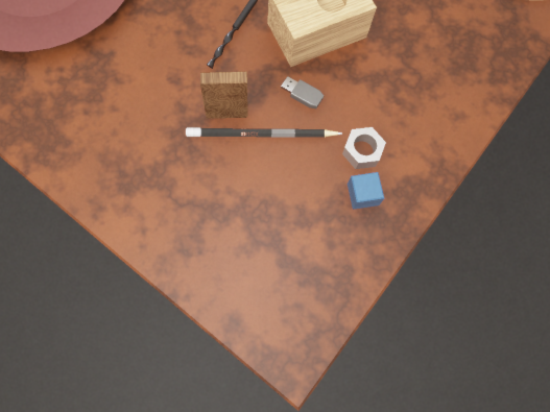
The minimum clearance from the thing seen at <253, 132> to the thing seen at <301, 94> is 2.2 cm.
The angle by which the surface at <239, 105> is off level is 90°.
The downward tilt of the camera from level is 74°.
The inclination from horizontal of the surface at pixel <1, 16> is 19°.
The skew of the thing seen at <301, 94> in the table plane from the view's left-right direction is 32°.
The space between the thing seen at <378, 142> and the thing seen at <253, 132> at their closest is 0.7 cm.
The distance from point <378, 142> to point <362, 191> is 5.2 cm.
